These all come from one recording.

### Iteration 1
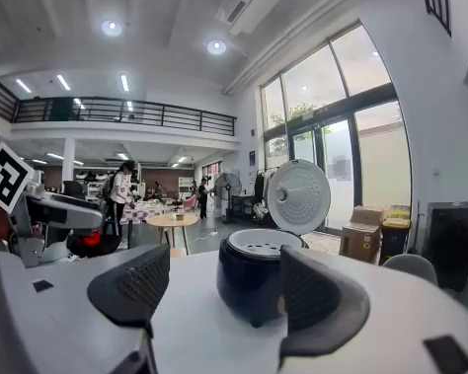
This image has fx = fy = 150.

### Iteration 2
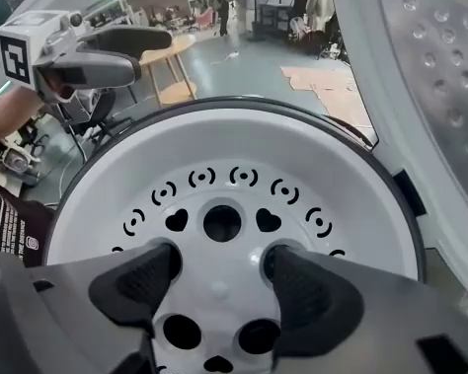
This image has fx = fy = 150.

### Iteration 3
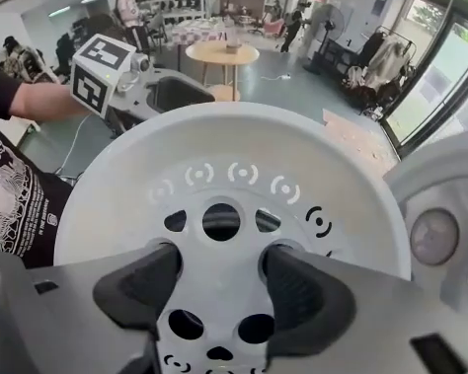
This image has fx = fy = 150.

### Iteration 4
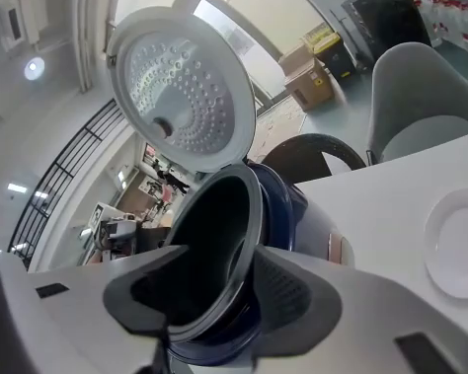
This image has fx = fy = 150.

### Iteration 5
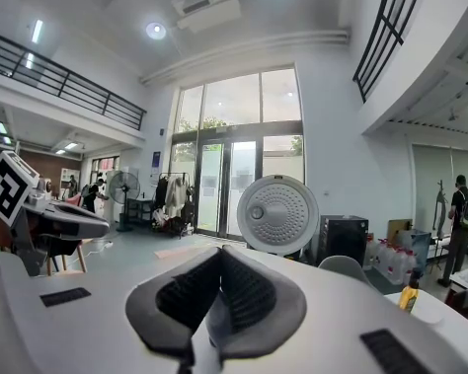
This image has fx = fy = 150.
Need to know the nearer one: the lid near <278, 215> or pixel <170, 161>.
The lid near <278, 215>.
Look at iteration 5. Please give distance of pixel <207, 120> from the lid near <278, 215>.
4.7 meters.
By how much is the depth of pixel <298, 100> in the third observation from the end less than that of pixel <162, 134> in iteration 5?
2.4 meters.
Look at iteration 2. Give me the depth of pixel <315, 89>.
1.8 meters.
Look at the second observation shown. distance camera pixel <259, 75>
2.0 meters.
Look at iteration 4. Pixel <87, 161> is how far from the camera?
3.2 meters.
